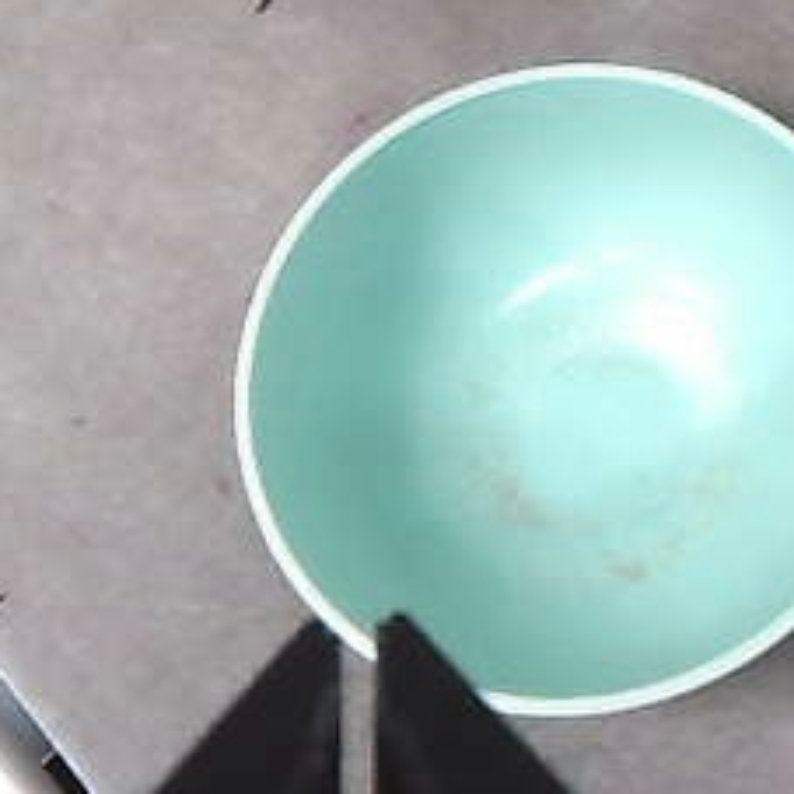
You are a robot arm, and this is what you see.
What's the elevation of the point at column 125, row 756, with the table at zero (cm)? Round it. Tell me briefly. Measured up from the table, the point at column 125, row 756 is at 0 centimeters.
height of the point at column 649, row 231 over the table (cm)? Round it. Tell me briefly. The point at column 649, row 231 is 2 centimeters above the table.
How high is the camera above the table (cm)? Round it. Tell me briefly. The lens's height over the table is 32 centimeters.
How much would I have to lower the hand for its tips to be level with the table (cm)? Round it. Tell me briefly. The fingertips are 20 centimeters off the table.
